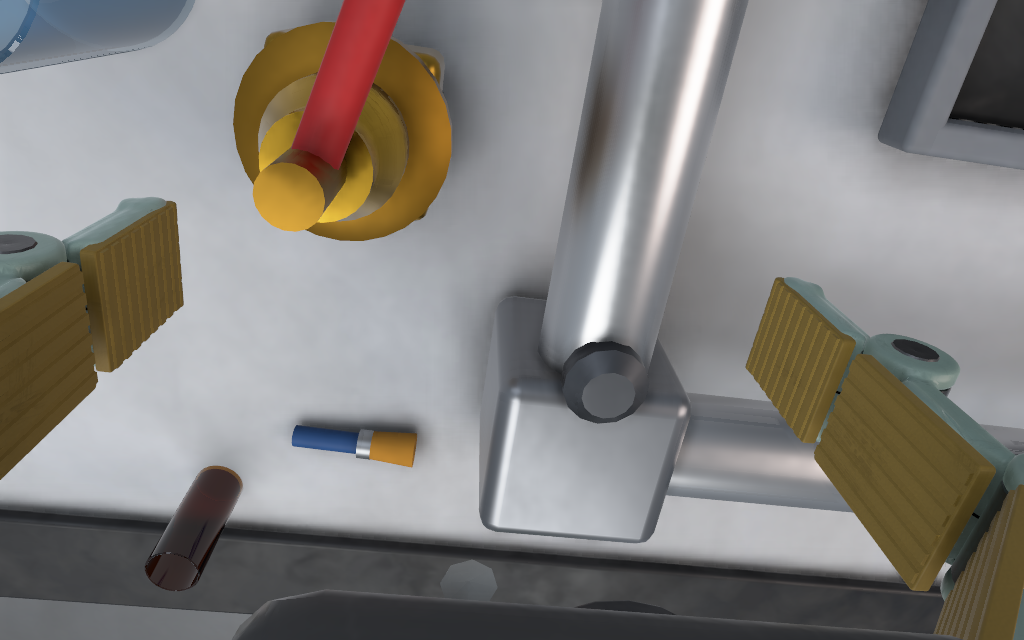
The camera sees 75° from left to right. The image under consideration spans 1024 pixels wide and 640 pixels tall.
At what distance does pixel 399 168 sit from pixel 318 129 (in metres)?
0.066

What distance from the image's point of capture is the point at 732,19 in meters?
0.295

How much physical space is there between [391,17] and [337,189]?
0.226 feet

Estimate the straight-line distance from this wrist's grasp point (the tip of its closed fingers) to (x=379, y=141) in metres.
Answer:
0.133

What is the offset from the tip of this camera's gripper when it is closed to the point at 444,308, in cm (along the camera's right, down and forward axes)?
(-3.8, 0.1, 26.7)

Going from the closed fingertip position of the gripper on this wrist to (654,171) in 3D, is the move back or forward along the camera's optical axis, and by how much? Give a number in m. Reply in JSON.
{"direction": "forward", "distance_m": 0.111}

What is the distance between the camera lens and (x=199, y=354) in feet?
1.577

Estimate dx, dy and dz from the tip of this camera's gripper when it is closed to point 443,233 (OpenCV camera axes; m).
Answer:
(-0.036, -0.048, 0.243)

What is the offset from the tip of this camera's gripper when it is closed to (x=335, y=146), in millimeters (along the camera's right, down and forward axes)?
(-59, -58, 56)

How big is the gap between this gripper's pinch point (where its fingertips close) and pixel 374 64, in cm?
10.6

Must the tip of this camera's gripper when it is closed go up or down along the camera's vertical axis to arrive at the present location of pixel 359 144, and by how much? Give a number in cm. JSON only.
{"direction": "up", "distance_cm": 6.4}

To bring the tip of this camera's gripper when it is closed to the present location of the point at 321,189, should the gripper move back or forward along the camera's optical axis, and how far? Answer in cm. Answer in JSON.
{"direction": "forward", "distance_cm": 4.1}

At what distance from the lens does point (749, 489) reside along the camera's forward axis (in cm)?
40.3

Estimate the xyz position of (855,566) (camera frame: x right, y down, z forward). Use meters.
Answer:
(0.306, 0.219, 0.598)

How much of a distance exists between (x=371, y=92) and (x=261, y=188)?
0.284ft

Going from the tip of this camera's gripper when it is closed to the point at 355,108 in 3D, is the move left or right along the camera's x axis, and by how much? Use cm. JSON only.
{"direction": "left", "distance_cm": 5.1}

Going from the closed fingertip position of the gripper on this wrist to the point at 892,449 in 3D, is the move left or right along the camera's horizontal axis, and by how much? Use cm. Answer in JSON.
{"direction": "right", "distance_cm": 9.2}

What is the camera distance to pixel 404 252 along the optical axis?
0.453 metres

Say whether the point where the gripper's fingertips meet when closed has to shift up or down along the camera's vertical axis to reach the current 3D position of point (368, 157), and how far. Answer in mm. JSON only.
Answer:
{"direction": "up", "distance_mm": 60}

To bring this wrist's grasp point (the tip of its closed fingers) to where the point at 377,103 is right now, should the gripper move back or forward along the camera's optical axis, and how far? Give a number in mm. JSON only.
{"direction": "forward", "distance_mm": 101}
